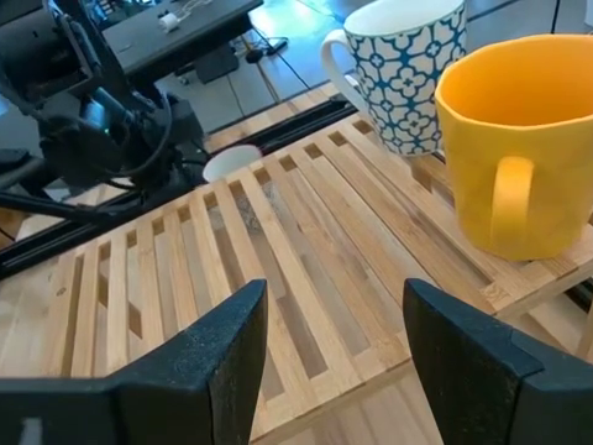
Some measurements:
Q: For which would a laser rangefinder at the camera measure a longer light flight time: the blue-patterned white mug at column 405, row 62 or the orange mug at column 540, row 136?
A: the blue-patterned white mug
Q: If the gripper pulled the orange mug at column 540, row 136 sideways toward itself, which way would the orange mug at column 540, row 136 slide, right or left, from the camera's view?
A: left
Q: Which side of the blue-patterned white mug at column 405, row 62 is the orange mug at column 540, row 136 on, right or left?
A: right
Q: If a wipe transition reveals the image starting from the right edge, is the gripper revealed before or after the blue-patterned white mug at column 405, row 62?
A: after
